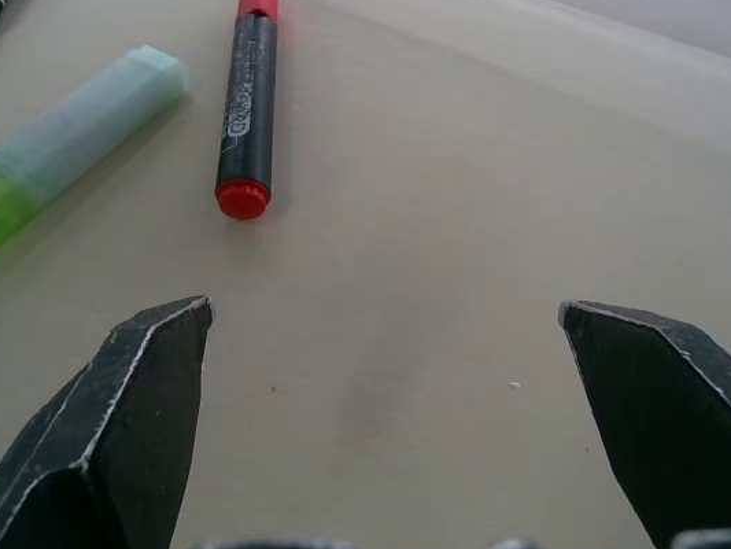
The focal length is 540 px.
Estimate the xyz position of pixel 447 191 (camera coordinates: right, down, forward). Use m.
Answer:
(0.025, -0.026, 0.167)

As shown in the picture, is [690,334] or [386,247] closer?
[690,334]

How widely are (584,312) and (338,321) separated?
6.8 centimetres

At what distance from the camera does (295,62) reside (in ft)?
0.615

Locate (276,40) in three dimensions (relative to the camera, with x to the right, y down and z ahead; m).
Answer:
(-0.032, -0.085, 0.191)

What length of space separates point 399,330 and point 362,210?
4.0 cm

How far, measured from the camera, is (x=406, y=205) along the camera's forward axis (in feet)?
0.538

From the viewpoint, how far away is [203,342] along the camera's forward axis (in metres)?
0.094

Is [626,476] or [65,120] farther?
[65,120]

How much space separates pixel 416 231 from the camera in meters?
0.160

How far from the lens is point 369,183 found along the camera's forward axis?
0.167 metres

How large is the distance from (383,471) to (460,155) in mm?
99

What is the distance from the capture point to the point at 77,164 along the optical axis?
0.165m

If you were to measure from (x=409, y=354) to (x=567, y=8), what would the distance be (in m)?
0.155

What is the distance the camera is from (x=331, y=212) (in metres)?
0.162

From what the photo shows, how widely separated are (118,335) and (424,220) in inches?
4.12

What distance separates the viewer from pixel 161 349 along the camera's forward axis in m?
0.075

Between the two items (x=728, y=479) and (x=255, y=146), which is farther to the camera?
(x=255, y=146)

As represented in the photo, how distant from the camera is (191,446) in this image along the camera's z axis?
83mm

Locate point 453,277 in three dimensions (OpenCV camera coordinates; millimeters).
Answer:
(24, 1, 153)
